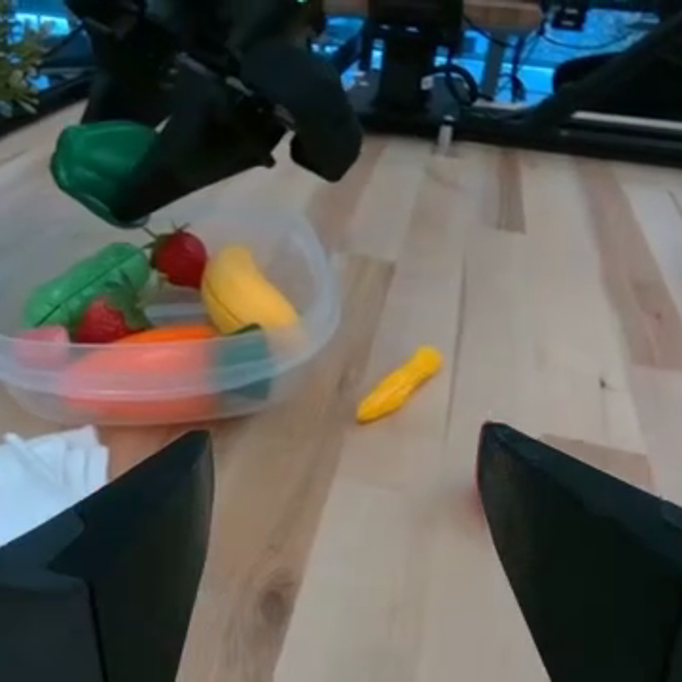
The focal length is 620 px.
Question: If the box drawn around the pepper located at (108, 169) is expanded until it covers the banana too, which vertical edge of the box stays where it was, the left or right one?
Answer: left

Question: A cursor meant for the banana was placed on the pepper located at (108, 169) by mistake. Which direction, as seen in this photo, corrects it: left or right?
Answer: right

